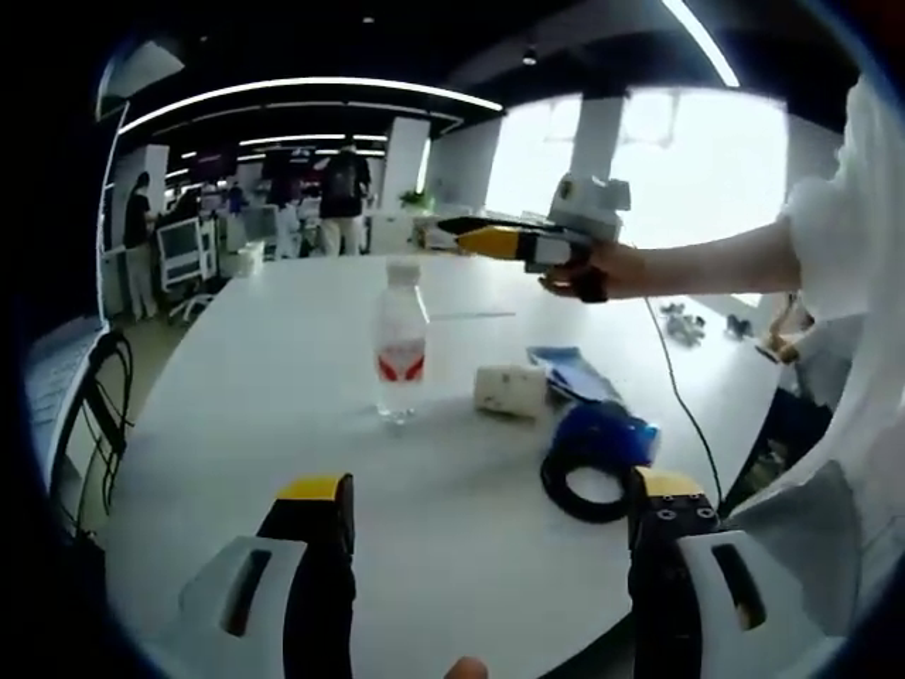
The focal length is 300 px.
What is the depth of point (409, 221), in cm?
307.6
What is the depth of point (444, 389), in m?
0.400
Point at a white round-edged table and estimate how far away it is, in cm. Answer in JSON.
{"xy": [255, 412], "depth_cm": 28.2}
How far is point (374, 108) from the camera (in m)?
3.625
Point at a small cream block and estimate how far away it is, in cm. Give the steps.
Position in the image: (506, 391)
Endpoints: (474, 392), (547, 392)
Span in pixels = 547 - 474 = 73 px
Actual span ~ 8.8 cm
Depth = focal length * actual span / span in pixels = 300 * 8.8 / 73 = 36.2 cm
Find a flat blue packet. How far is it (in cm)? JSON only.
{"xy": [576, 372], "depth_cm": 46.8}
